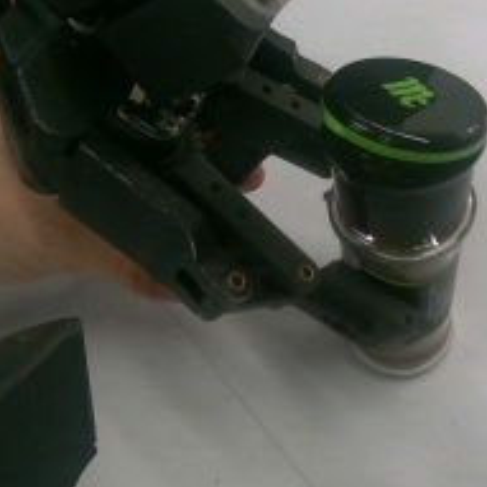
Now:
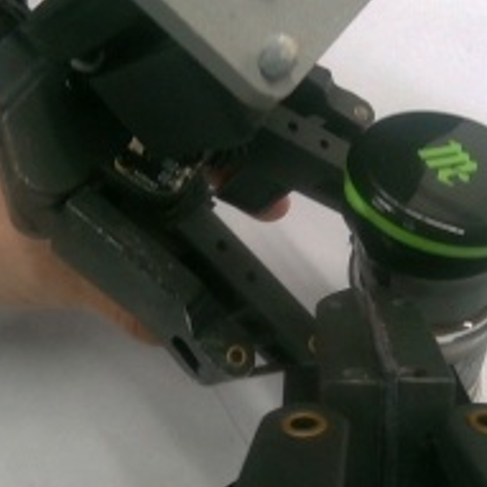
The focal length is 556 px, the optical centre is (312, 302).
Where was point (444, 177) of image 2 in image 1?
[407, 102]
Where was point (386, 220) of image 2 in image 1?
[363, 137]
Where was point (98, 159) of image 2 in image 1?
[102, 109]
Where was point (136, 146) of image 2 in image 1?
[136, 95]
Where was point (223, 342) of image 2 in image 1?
[224, 269]
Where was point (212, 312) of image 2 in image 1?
[212, 245]
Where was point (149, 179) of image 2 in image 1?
[149, 125]
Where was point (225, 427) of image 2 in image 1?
[220, 389]
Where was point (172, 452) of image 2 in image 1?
[171, 417]
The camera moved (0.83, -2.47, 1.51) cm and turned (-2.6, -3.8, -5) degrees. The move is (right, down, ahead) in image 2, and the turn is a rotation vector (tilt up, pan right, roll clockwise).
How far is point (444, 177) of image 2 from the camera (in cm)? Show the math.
Same point in image 1: (407, 102)
Lens distortion: small
Without the rotation = (407, 102) rotated by (2.6, 3.8, 5) degrees = (466, 81)
Parallax in y = 81 - 177 = -96 px
Pixels from centre = 81 - 302 = -221 px
Depth = (focal length * move down - pixels from centre * move ahead) / parallax = (556 * (-2.47) - (-221) * 1.51) / (-96) = (-1373.32 - (-333.71)) / (-96) = -1039.61 / (-96) = 10.8 cm
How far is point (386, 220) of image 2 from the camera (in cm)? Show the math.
Same point in image 1: (363, 137)
Lens distortion: small
Without the rotation = (363, 137) rotated by (2.6, 3.8, 5) degrees = (417, 114)
Parallax in y = 114 - 220 = -106 px
Pixels from centre = 114 - 302 = -188 px
Depth = (focal length * move down - pixels from centre * move ahead) / parallax = (556 * (-2.47) - (-188) * 1.51) / (-106) = (-1373.32 - (-283.88)) / (-106) = -1089.44 / (-106) = 10.3 cm
